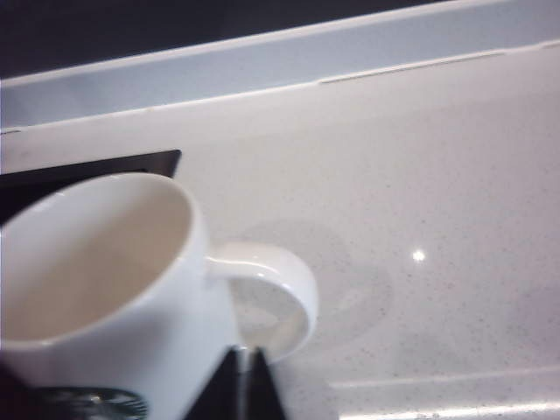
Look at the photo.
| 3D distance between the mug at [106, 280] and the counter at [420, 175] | 21.5 cm |
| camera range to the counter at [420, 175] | 28.7 cm |
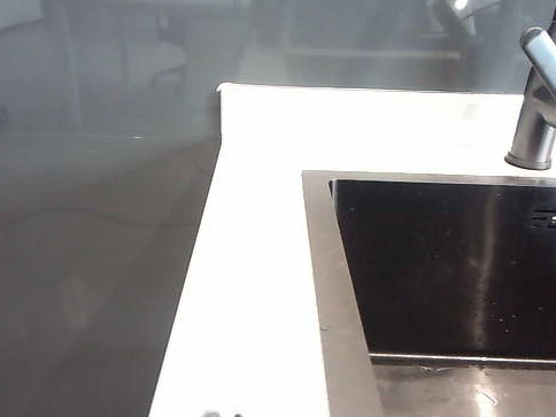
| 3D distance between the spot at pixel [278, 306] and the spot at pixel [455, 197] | 26.8 cm |
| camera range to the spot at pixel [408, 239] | 52.4 cm |
